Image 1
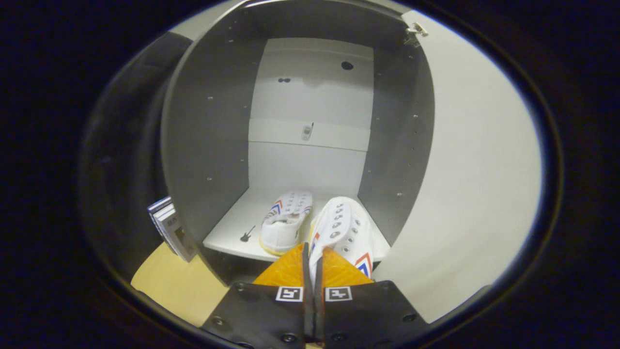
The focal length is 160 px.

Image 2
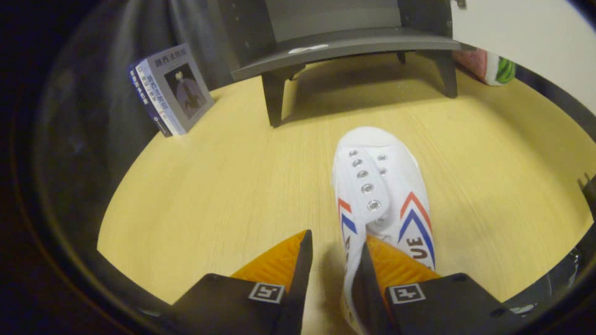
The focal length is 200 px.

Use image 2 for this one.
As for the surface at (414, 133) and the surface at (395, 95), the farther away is the surface at (395, 95).
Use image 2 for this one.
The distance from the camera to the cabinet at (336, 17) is 376 millimetres.
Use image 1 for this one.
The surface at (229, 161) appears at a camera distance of 316 millimetres.
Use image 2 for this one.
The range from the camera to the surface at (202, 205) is 260 millimetres.
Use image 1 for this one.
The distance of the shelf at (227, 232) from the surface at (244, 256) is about 64 millimetres.
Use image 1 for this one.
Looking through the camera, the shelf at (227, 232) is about 244 millimetres away.
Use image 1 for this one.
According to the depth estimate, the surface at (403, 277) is 169 millimetres from the camera.
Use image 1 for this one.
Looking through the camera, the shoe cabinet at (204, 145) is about 209 millimetres away.
